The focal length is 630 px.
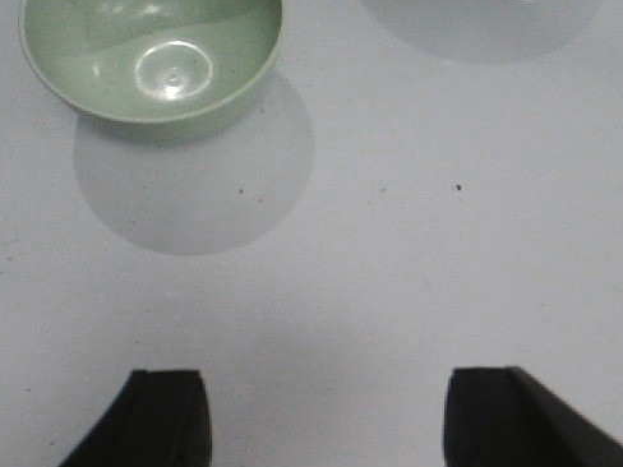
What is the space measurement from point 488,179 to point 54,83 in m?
0.24

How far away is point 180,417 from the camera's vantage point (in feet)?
0.31

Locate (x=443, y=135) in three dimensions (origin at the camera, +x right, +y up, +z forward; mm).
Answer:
(78, 57, 371)

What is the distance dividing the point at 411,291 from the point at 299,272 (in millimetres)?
61

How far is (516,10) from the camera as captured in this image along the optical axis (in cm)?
40.7

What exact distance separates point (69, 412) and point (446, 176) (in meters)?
0.23

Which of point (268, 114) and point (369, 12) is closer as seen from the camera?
point (268, 114)

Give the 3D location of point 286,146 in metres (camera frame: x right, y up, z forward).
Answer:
(-0.014, 0.051, 0.365)

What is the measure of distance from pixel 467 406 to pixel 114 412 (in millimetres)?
55

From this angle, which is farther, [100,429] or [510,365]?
[510,365]

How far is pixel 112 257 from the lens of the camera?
335 millimetres

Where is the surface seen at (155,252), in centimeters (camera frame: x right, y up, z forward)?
(-8.4, -1.0, 33.6)

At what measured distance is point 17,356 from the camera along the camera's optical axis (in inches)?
12.31

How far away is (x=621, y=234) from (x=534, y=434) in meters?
0.30

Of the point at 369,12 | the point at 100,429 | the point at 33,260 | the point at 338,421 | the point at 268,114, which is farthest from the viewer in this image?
the point at 369,12

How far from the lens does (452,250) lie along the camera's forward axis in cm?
34.3

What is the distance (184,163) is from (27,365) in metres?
0.13

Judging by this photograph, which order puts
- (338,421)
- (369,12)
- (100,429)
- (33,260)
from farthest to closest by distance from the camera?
(369,12), (33,260), (338,421), (100,429)

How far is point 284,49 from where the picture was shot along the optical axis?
39.1 cm

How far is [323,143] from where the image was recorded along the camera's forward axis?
366 mm

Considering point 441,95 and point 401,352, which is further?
point 441,95

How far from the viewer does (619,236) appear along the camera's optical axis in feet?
1.15

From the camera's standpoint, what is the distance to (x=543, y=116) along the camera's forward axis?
378 millimetres
